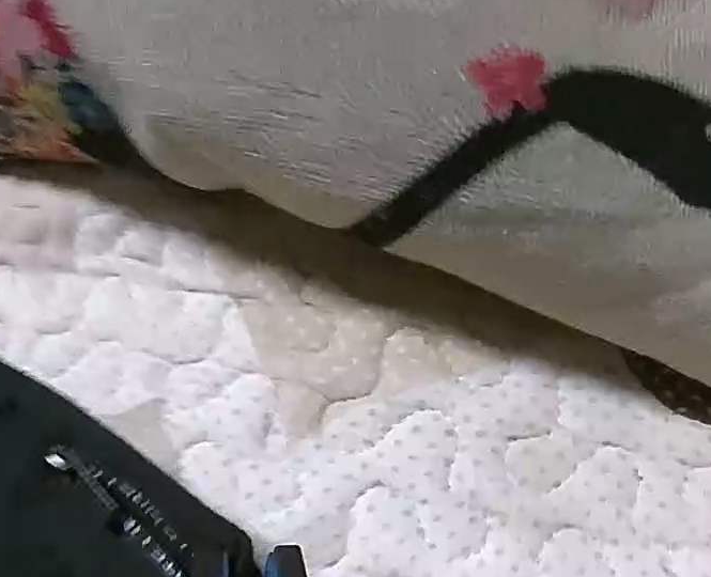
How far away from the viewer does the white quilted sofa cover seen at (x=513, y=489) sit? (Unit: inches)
6
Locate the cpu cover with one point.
not in the image
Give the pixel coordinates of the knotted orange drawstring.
no knotted orange drawstring visible
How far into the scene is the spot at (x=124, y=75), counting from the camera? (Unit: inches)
6
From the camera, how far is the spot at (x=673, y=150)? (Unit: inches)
5
